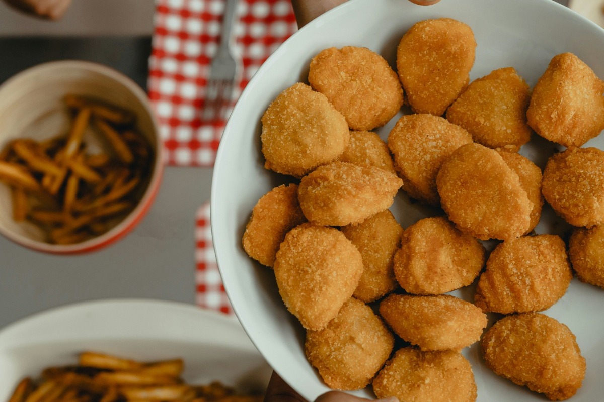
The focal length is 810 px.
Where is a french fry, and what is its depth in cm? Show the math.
Location: (133, 378)
Edges: (93, 377), (178, 381)
Size in pixels = √((178 − 93)² + (381 − 377)²) = 85 px
Physical size ≈ 5.7 cm
Depth = focal length × physical size / size in pixels = 810 × 5.7 / 85 = 54.3 cm
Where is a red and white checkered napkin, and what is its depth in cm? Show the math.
Location: (207, 266)
Edges: (200, 207), (214, 308)
Size in pixels = √((214 − 200)² + (308 − 207)²) = 102 px
Physical size ≈ 7.1 cm
Depth = focal length × physical size / size in pixels = 810 × 7.1 / 102 = 56.4 cm
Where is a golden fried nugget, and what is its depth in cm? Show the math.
Location: (434, 320)
Edges: (379, 311), (483, 328)
Size in pixels = √((483 − 379)² + (328 − 311)²) = 105 px
Physical size ≈ 5.4 cm
Depth = focal length × physical size / size in pixels = 810 × 5.4 / 105 = 41.7 cm
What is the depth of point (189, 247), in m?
0.563
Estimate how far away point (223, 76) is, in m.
0.544
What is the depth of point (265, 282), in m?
0.437
